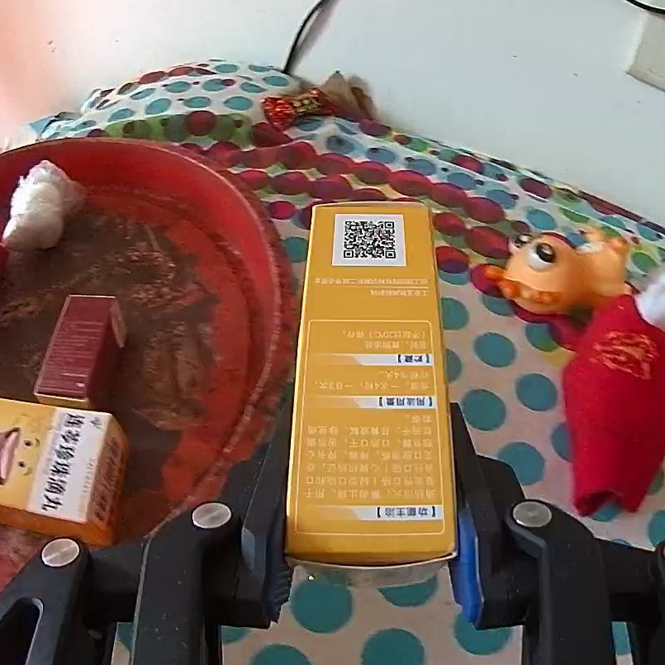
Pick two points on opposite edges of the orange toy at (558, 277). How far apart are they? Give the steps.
Physical size: about 4.5 cm
Endpoints: (555, 233), (562, 313)
Size in pixels = sqrt((562 - 555)^2 + (313 - 233)^2) = 80 px
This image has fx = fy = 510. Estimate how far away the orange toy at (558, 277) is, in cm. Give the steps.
Depth = focal length * physical size / size in pixels = 510 * 4.5 / 80 = 28.7 cm
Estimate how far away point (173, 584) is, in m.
0.061
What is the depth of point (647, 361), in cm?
21.0
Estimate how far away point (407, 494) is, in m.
0.085
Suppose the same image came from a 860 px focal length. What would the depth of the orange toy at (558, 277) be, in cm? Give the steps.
Depth = focal length * physical size / size in pixels = 860 * 4.5 / 80 = 48.4 cm
